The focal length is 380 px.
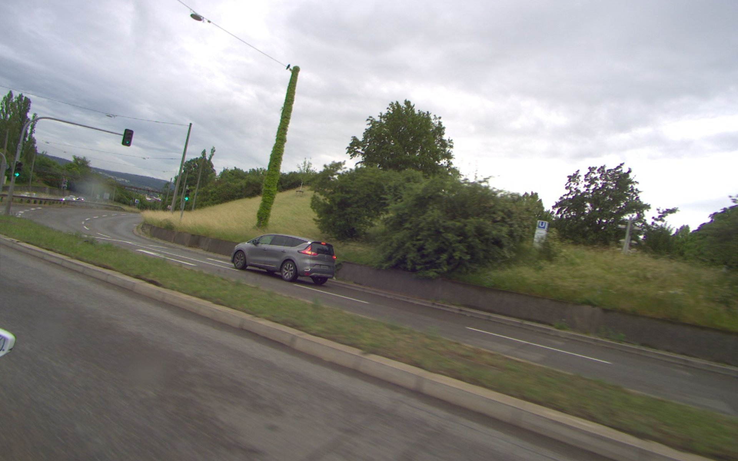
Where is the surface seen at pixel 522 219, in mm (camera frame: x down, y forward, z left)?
(-879, 16305, -6513)

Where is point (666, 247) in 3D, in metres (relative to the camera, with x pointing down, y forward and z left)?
(0.58, 34.96, -27.25)

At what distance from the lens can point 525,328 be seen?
462 inches

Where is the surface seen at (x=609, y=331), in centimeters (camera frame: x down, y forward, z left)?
(256, 1110, -700)

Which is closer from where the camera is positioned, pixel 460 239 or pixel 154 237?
pixel 460 239

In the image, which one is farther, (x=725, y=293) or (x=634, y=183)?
(x=634, y=183)

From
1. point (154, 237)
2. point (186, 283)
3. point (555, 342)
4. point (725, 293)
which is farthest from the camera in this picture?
point (154, 237)

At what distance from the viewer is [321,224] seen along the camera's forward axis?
2042 centimetres

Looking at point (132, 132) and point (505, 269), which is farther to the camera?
point (132, 132)

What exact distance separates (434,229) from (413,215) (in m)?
1.39

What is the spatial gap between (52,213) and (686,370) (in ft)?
152

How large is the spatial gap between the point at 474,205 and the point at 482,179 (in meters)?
2.83

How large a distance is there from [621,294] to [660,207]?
34.9m

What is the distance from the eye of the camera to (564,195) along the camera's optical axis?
46.1m

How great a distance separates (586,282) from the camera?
12.5 m

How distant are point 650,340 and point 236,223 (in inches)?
963

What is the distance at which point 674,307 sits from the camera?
1076 cm

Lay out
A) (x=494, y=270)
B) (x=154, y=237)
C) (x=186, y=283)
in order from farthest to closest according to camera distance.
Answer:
(x=154, y=237) > (x=494, y=270) > (x=186, y=283)

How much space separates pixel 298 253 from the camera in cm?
1352

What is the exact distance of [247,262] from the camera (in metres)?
15.0

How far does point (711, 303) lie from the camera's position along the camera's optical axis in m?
10.9

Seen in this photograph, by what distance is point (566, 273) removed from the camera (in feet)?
43.9

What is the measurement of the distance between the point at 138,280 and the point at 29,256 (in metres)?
4.66
